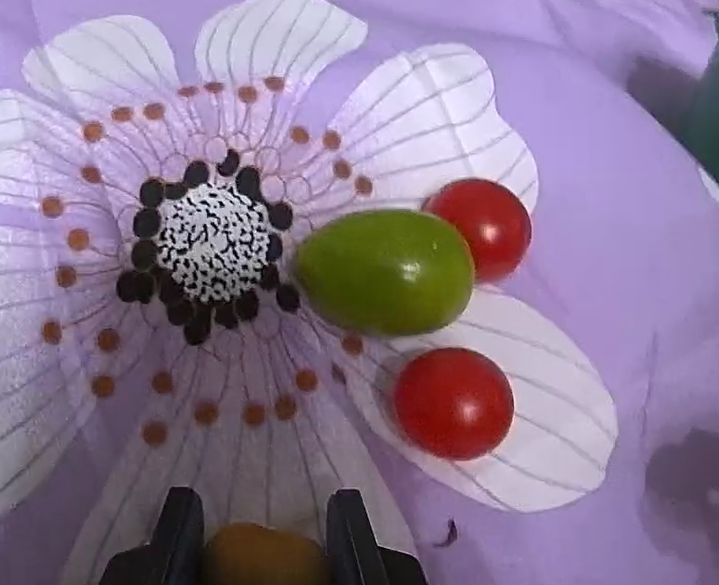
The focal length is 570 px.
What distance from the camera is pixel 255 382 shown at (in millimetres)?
139

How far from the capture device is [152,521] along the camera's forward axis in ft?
0.37

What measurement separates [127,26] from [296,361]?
14.9 cm

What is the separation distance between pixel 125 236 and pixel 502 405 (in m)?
0.10

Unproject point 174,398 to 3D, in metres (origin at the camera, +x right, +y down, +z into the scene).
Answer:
(-0.044, 0.025, 0.130)

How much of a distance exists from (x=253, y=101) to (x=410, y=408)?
0.10 m

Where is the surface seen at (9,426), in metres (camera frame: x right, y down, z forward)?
(-0.076, 0.028, 0.105)

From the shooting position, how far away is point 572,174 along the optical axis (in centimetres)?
19.9

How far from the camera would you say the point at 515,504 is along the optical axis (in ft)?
0.45

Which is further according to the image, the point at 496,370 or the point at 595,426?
the point at 595,426

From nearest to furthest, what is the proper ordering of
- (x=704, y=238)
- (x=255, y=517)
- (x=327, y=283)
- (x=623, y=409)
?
(x=255, y=517) → (x=327, y=283) → (x=623, y=409) → (x=704, y=238)

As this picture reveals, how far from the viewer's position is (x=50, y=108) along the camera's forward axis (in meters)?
0.14

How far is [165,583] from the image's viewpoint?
0.08 m

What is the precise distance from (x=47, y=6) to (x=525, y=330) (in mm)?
240

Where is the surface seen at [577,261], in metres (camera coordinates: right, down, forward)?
(0.075, -0.012, 0.186)

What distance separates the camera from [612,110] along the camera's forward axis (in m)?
0.21

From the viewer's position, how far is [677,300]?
178mm

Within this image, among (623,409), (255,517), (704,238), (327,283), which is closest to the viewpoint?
(255,517)

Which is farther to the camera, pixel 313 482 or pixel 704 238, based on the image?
pixel 704 238

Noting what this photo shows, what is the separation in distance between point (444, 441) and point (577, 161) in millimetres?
127

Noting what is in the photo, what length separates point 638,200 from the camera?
0.20 meters

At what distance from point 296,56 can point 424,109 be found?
45 millimetres

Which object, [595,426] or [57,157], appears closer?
[57,157]
